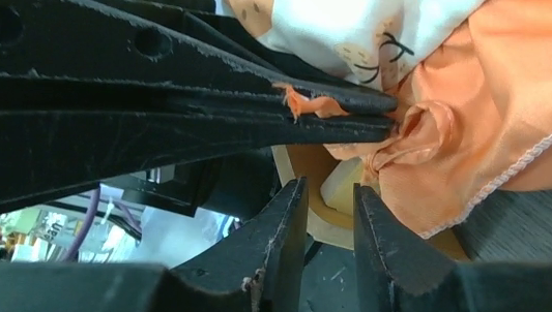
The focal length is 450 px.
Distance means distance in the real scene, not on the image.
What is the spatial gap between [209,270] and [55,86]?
6.5cm

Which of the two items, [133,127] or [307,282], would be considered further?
[307,282]

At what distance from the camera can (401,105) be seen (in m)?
0.16

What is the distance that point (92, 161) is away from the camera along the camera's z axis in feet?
0.40

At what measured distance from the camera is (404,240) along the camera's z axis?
0.304 feet

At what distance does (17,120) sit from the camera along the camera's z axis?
0.350ft

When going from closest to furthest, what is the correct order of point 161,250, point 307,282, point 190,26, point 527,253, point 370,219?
point 370,219 < point 190,26 < point 527,253 < point 307,282 < point 161,250

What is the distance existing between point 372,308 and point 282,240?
0.02m

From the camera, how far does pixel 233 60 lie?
0.13 metres

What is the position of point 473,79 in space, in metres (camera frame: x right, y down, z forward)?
(0.060, -0.024, 0.129)

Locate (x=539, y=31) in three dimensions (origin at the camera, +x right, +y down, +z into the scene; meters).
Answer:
(0.070, -0.033, 0.110)

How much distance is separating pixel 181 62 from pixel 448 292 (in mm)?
104

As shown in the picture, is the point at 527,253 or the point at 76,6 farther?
the point at 527,253

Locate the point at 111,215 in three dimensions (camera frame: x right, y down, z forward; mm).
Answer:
(-246, 90, 721)

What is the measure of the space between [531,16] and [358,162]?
86 millimetres

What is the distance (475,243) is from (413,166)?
11.5 cm

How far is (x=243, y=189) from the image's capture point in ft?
1.27

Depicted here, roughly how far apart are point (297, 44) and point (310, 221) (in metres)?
0.08

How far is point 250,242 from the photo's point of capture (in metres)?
0.10

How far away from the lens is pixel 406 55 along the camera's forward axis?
143 mm

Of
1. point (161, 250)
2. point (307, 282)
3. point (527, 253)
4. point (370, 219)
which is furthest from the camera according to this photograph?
point (161, 250)

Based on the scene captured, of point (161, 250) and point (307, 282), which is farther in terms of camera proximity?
point (161, 250)

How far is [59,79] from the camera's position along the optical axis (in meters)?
0.11
